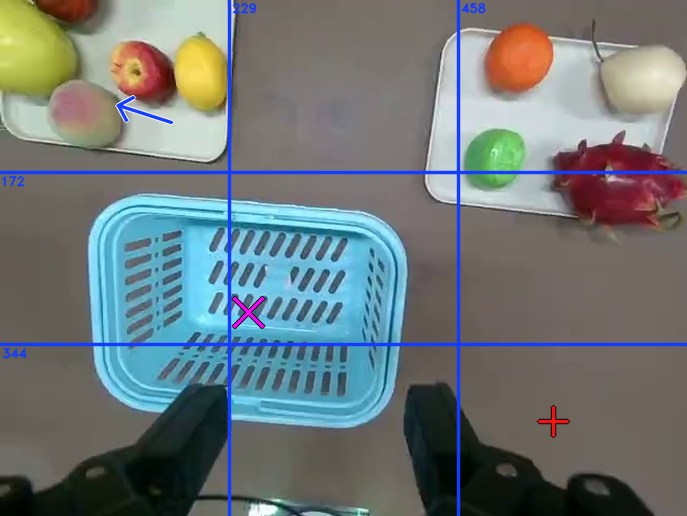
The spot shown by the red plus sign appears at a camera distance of 25.0 inches.
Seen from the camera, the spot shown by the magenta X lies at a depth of 24.1 inches.
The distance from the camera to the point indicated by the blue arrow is 21.2 inches.
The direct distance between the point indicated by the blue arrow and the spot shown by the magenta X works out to 12.8 inches.
